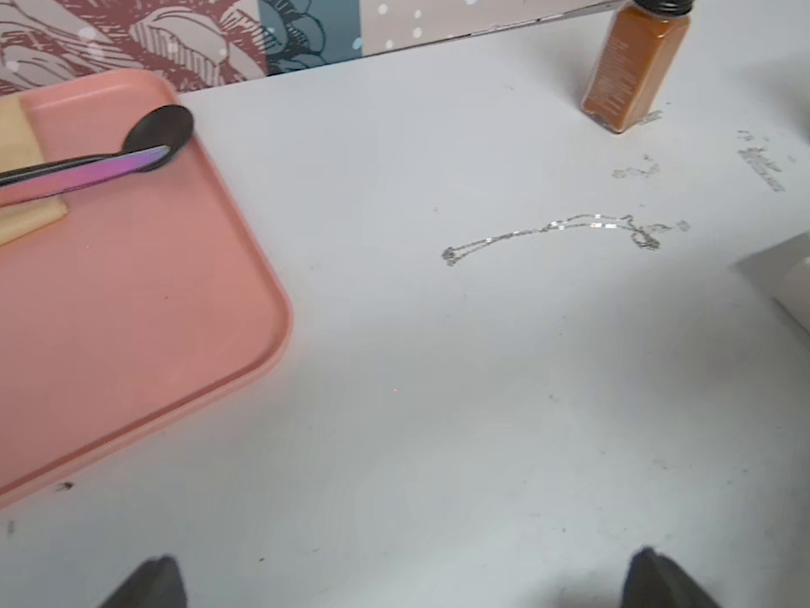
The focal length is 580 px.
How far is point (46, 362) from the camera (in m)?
0.296
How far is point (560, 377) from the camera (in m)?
0.320
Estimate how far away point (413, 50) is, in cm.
49.9
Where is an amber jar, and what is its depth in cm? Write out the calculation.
Pixel: (653, 19)
Edge pixels: (608, 32), (671, 61)
Size in the image = sqrt((671 - 608)**2 + (61 - 32)**2) = 69 px
Real size ~ 4.8 cm
Depth = focal length * real size / size in the image = 580 * 4.8 / 69 = 40.3 cm
